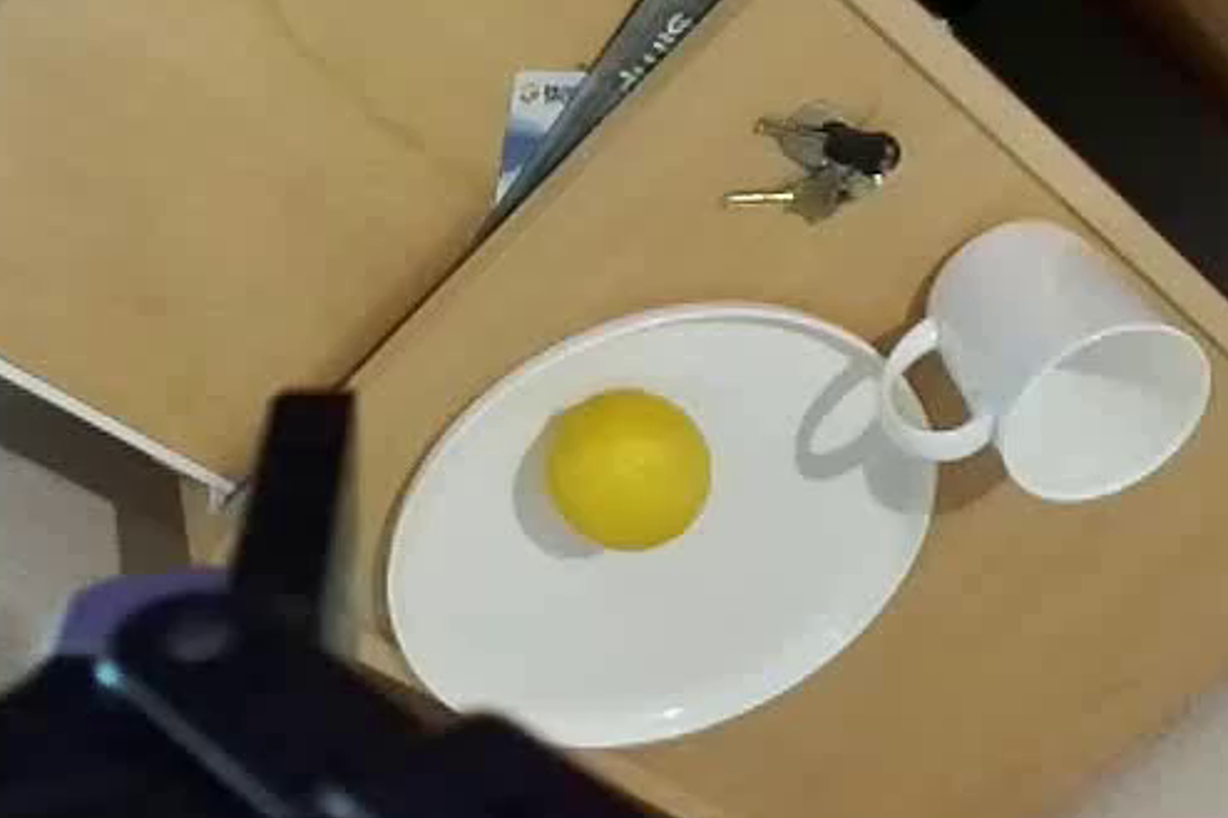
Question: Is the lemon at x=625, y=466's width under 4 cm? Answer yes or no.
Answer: no

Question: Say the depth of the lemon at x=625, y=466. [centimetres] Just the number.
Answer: 78.0

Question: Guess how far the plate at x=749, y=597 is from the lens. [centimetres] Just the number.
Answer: 88.2

